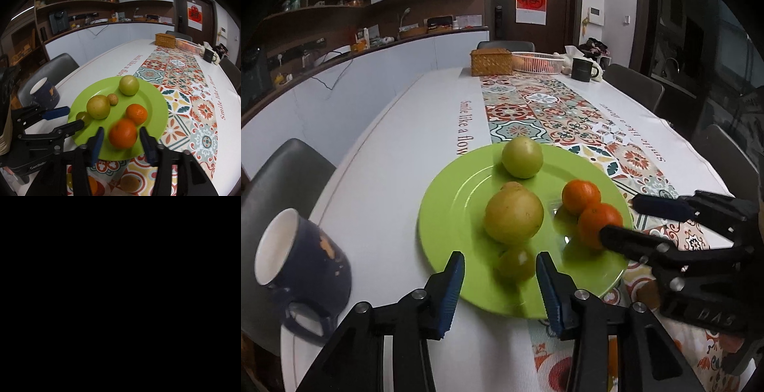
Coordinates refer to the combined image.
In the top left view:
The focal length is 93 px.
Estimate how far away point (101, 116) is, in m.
0.17
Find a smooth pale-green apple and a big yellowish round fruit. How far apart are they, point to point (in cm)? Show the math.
Smooth pale-green apple: at (129, 85), depth ≈ 20.4 cm
Big yellowish round fruit: at (98, 107), depth ≈ 16.3 cm
Offset in the image plane ≈ 7.5 cm
Depth offset = 20.4 − 16.3 = 4.1 cm
Straight-line distance = √(offset in the image plane² + depth offset²) = √(7.5² + 4.1²) = 8.5 cm
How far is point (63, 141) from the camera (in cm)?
9.0
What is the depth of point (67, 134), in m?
0.11
